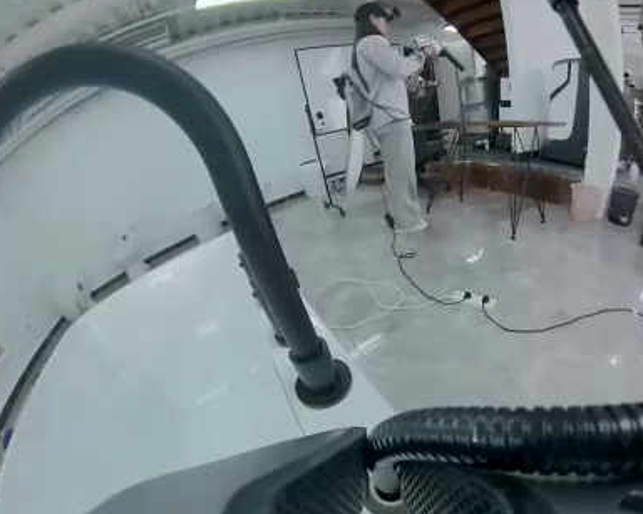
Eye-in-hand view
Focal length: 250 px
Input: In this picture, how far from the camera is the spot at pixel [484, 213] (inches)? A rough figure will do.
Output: around 74 in
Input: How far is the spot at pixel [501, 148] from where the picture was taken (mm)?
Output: around 2768 mm
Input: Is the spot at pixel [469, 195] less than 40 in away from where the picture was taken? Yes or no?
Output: no
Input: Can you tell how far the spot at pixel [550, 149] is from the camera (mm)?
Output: around 1936 mm
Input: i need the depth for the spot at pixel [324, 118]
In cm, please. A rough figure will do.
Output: around 255 cm
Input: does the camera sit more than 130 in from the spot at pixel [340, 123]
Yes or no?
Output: no
